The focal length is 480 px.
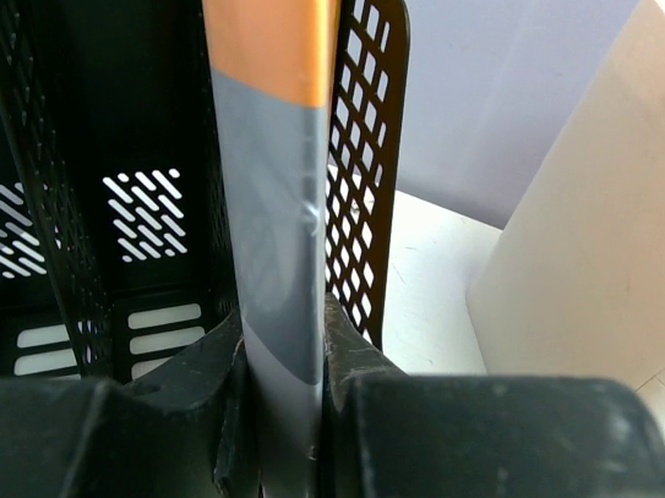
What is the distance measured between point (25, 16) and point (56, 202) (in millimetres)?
94

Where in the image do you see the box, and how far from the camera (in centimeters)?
[603, 219], 28.2 centimeters

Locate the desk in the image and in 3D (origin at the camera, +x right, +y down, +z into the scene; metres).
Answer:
(431,268), at (0.098, 0.019, 0.481)

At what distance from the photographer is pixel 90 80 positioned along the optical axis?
0.271 m

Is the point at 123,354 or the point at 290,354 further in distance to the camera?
the point at 123,354

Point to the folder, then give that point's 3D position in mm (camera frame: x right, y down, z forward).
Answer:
(272, 133), at (-8, -16, 66)

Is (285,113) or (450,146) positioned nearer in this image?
(285,113)

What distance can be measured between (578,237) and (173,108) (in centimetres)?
26.5

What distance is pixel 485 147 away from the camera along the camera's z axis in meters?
0.492

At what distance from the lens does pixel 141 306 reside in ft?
1.272

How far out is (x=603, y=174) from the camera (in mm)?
285

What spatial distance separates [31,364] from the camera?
34.7 centimetres

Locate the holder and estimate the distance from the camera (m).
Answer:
(76, 193), 0.302 m

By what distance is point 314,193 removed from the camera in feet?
0.228

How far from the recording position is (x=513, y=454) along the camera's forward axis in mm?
31

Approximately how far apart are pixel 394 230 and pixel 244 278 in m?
0.434

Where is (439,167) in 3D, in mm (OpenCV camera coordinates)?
(113, -88, 519)

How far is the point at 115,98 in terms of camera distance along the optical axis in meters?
0.283

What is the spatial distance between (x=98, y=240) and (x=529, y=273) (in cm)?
31.5

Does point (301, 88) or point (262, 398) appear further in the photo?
point (262, 398)

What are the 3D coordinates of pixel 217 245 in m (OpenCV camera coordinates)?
(-0.084, -0.003, 0.349)
